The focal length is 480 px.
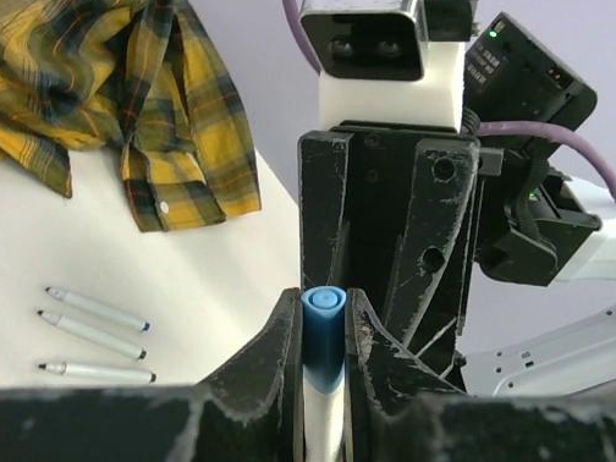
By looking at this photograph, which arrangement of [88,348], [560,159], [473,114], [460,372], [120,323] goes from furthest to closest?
1. [560,159]
2. [460,372]
3. [120,323]
4. [88,348]
5. [473,114]

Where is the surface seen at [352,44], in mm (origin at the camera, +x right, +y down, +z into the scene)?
(16, -67, 172)

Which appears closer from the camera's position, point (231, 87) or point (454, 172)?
point (454, 172)

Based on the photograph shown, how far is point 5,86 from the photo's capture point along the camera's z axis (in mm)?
365

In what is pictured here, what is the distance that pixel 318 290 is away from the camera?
134 millimetres

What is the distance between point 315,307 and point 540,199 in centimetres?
22.1

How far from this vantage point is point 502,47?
0.735 ft

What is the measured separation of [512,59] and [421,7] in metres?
0.092

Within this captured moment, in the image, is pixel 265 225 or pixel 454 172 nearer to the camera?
pixel 454 172

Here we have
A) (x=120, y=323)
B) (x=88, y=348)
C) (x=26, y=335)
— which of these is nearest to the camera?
(x=26, y=335)

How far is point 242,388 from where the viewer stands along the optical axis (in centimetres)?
7.6

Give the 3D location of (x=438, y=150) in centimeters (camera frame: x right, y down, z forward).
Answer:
(4.6, -2.8, 16.7)

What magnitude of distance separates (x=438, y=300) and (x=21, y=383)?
27.3 cm

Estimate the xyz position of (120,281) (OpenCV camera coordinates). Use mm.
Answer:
(-160, 44, 415)

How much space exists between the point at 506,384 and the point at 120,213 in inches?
15.83

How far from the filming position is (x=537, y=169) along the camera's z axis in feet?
0.842

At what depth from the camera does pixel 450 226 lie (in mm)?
170

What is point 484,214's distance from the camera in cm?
27.3

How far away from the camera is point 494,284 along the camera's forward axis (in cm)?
76.2

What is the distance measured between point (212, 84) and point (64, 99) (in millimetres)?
222

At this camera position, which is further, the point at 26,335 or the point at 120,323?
the point at 120,323

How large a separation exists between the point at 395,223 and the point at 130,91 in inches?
15.14

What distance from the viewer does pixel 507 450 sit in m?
0.031
